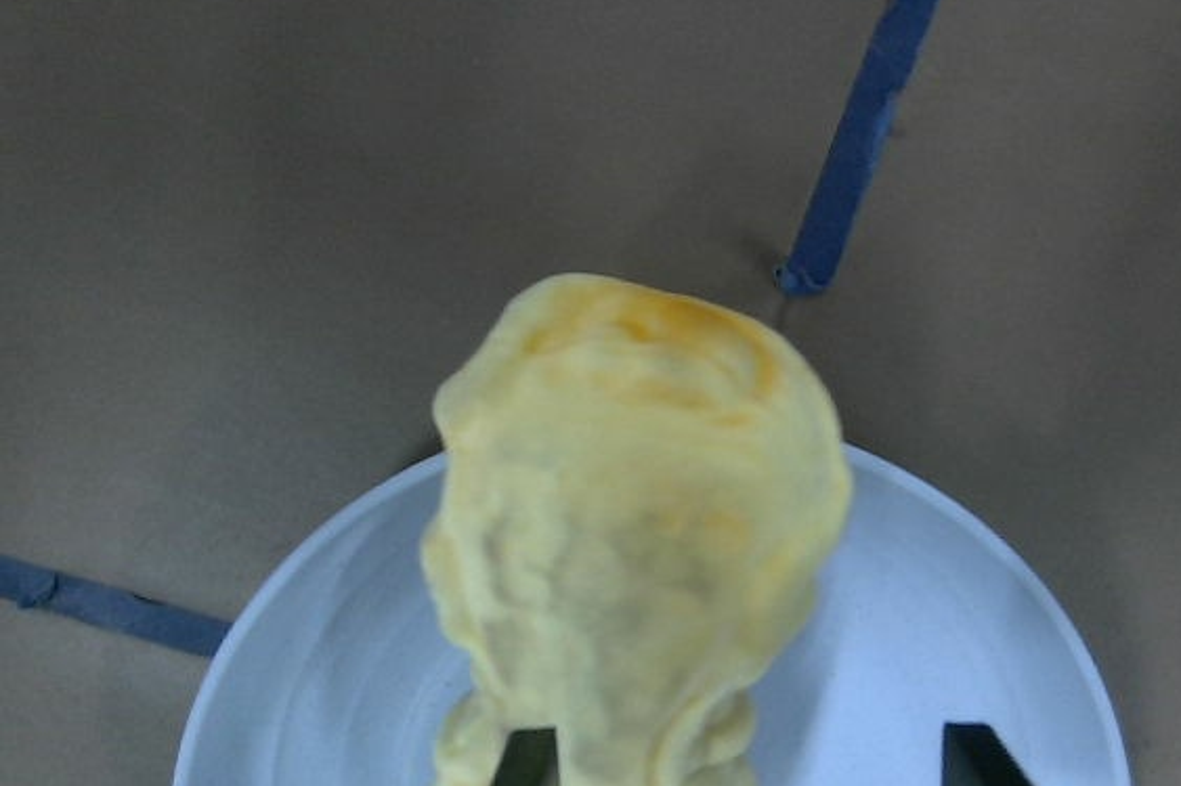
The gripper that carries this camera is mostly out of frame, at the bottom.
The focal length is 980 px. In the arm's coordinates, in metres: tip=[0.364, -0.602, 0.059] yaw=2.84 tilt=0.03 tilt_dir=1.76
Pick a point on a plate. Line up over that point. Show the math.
Plate: at (332, 682)
Going straight down, the gripper lands at: (739, 724)
Offset right in the image: about -0.085 m
Offset up in the image: about -0.005 m, ignoring height (the point only appears above the landing spot because of the viewpoint)
Image right, in the arm's axes = (cos(yaw), sin(yaw)) = (cos(2.84), sin(2.84)) = (-0.955, 0.297)
Image up, in the arm's axes = (-sin(yaw), cos(yaw)) = (-0.297, -0.955)
Move = offset right * image right + offset up * image up = -0.085 * (-0.955, 0.297) + (-0.005) * (-0.297, -0.955) = (0.083, -0.020) m
New position = tip + move = (0.364, -0.602) + (0.083, -0.020) = (0.447, -0.622) m
Distance to move = sqrt(0.083^2 + (-0.020)^2) = 0.085 m
Lined up before the move (within 0.02 m)? 0.085 >= 0.02, so no
